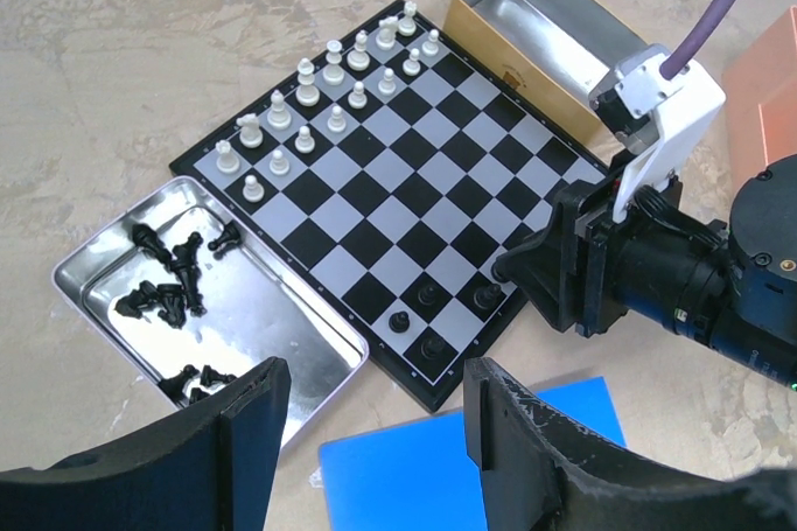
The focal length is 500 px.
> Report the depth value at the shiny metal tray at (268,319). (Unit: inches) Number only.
15.0
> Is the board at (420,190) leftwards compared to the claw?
No.
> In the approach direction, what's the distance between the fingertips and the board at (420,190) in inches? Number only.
10.3
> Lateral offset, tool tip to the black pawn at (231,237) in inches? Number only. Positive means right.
-5.1
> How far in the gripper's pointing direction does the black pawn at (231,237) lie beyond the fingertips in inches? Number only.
8.1
